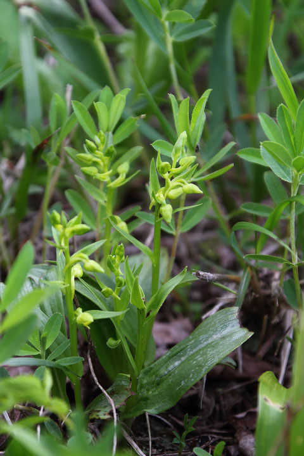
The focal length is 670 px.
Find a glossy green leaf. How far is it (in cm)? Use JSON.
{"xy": [186, 361], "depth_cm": 46.7}
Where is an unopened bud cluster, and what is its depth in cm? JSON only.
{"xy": [175, 177], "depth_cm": 45.9}
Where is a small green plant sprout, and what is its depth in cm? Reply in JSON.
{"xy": [70, 275], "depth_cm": 44.4}
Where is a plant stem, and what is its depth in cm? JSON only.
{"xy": [72, 327], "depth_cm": 45.3}
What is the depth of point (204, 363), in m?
0.45
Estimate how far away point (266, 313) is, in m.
0.59
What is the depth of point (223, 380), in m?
0.58
